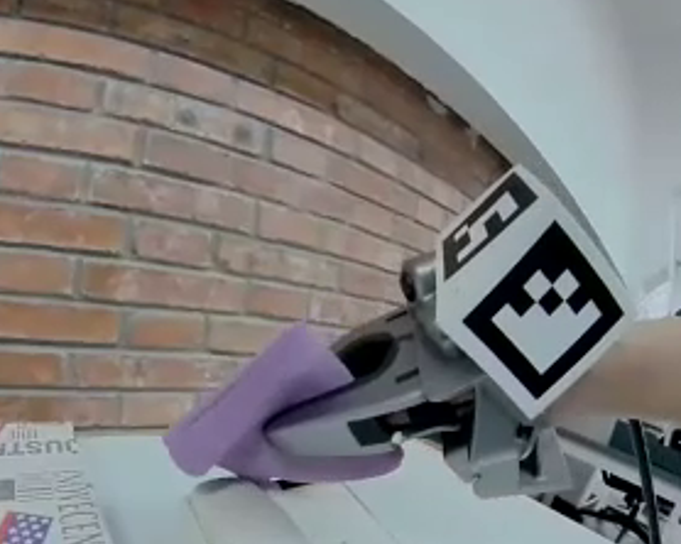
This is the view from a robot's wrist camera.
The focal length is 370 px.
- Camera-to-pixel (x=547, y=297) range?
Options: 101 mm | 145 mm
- 145 mm
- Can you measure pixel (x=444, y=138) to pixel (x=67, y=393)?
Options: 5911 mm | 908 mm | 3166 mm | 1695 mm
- 908 mm
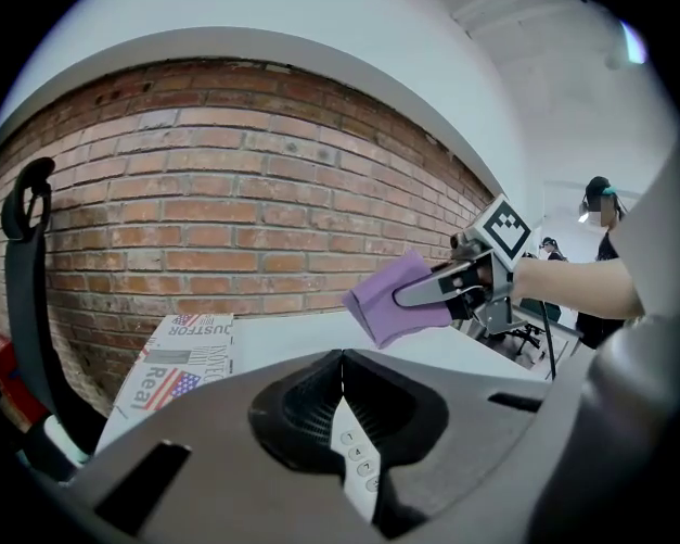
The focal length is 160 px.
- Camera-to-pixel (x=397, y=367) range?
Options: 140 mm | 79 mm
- 79 mm
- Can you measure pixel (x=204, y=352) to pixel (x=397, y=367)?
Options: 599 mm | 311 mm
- 311 mm
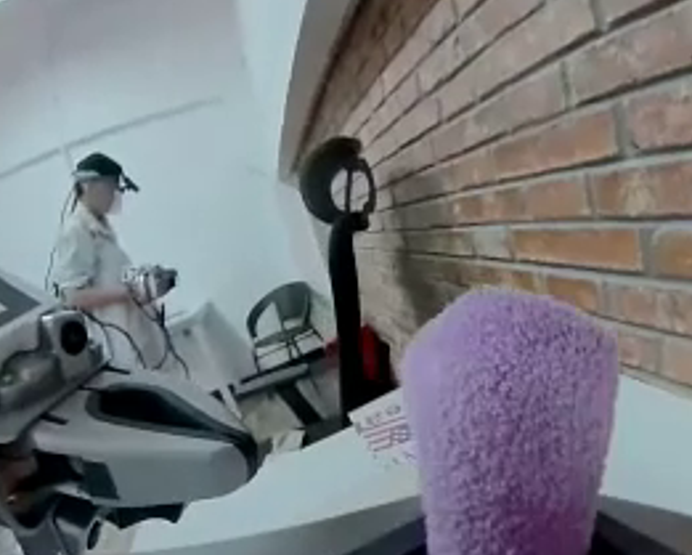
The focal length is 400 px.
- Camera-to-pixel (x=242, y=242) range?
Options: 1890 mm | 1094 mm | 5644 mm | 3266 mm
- 3266 mm
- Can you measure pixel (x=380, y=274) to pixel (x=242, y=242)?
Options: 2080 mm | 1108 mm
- 2080 mm
